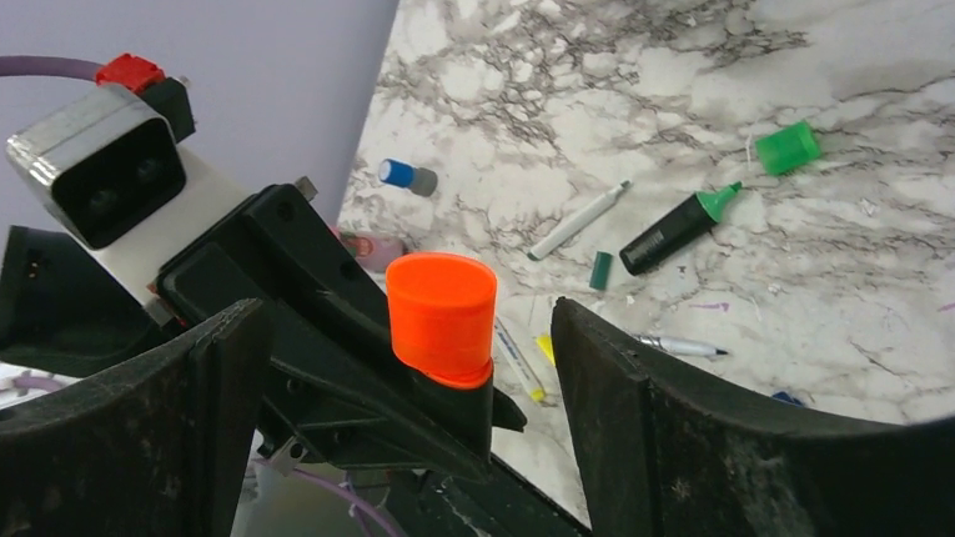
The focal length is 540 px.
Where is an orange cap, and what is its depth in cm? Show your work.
Location: (442, 286)
Endpoints: (390, 316), (492, 324)
Span in the image = sqrt((492 - 390)^2 + (324 - 316)^2) = 102 px
True span: about 2.5 cm
Distance = focal length * true span / span in the image = 540 * 2.5 / 102 = 13.2 cm
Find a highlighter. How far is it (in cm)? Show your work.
Location: (692, 219)
Endpoints: (623, 264), (741, 186)
Span in the image = sqrt((741 - 623)^2 + (264 - 186)^2) = 141 px
True span: about 9.6 cm
Distance = focal length * true span / span in the image = 540 * 9.6 / 141 = 36.8 cm
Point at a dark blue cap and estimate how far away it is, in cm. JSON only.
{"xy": [393, 171], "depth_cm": 59.8}
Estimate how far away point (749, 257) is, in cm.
35.9
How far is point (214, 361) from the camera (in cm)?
11.0
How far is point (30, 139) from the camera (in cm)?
15.9
